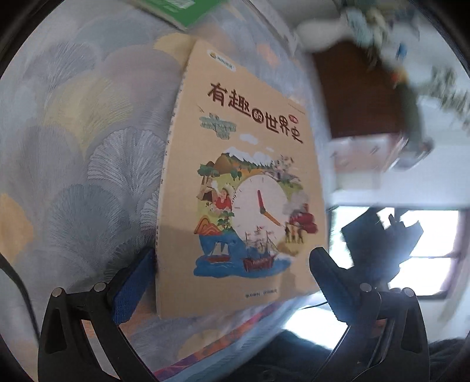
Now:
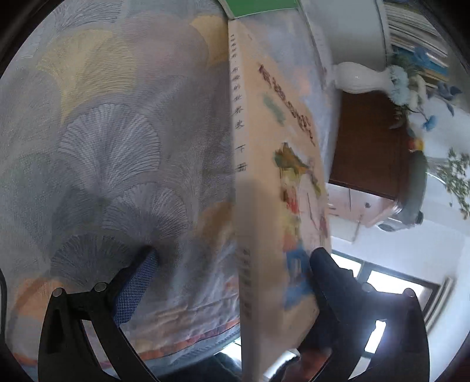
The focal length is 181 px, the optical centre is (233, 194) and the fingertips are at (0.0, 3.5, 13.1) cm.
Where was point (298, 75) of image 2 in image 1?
[263, 51]
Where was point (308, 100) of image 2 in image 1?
[280, 73]
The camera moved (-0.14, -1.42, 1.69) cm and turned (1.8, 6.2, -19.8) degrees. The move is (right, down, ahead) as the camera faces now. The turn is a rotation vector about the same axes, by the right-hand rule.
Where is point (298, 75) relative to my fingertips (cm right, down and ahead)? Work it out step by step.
Same point in image 1: (263, 51)
Lens distortion: too large to triangulate
Estimated depth: about 17.9 cm
Right of the camera: about 8.1 cm
Down from the camera: about -14.8 cm
From the fingertips = (right, down, depth) - fingertips = (8.1, -14.8, 17.9) - (0.0, 3.5, 13.1) = (8.1, -18.3, 4.8) cm
Would the fingertips close on that exact spot? no
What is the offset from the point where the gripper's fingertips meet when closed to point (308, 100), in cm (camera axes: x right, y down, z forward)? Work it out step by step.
Same point in image 1: (280, 73)
Lens distortion: too large to triangulate
Estimated depth: about 21.5 cm
Right of the camera: about 10.6 cm
Down from the camera: about -13.4 cm
From the fingertips = (right, down, depth) - fingertips = (10.6, -13.4, 21.5) - (0.0, 3.5, 13.1) = (10.6, -16.9, 8.4) cm
Would the fingertips close on that exact spot? no
